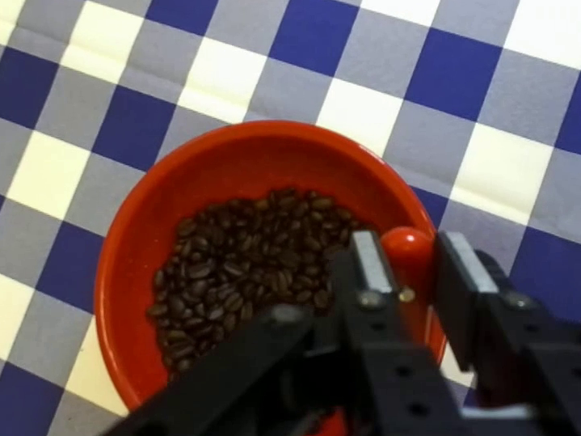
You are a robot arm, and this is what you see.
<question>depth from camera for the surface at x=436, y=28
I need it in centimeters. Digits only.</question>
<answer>32.2</answer>
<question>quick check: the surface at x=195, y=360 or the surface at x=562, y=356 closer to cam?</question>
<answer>surface at x=562, y=356</answer>
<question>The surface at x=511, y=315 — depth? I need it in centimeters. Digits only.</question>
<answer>12.3</answer>
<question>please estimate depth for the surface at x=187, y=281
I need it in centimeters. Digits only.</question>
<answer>30.5</answer>
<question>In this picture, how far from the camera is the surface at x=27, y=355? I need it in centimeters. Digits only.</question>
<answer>34.3</answer>
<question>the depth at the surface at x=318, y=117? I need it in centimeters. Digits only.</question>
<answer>32.8</answer>
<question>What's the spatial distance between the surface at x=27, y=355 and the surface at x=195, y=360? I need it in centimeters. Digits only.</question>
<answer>11.3</answer>
